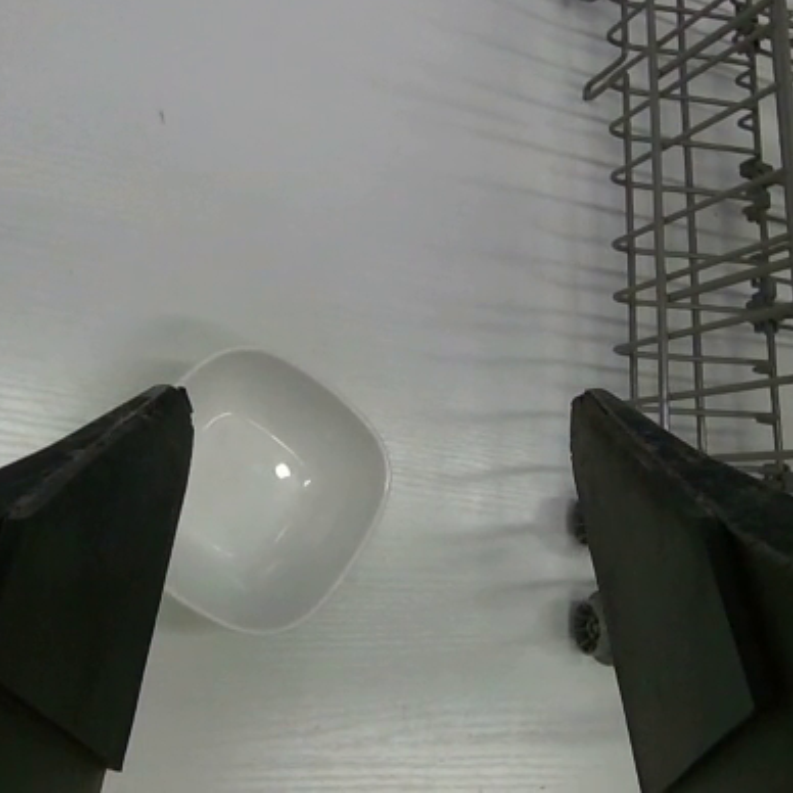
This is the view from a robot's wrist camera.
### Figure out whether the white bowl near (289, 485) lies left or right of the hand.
left

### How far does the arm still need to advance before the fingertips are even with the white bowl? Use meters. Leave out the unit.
0.088

